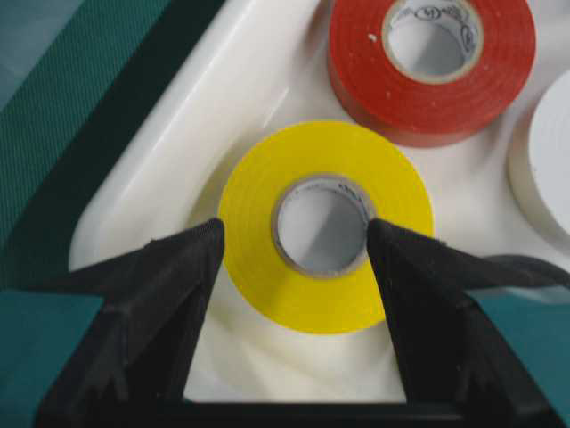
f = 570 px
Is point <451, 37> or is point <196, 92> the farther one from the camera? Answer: Point <451, 37> lies farther out.
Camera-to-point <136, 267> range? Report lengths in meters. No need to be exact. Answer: About 0.10 m.
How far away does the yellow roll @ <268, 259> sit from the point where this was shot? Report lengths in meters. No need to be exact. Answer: About 0.19 m from the camera.
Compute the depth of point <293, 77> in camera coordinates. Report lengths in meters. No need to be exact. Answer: About 0.22 m from the camera.
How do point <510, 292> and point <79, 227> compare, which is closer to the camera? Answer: Point <510, 292>.
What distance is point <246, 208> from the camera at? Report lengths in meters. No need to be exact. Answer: 0.20 m or so.
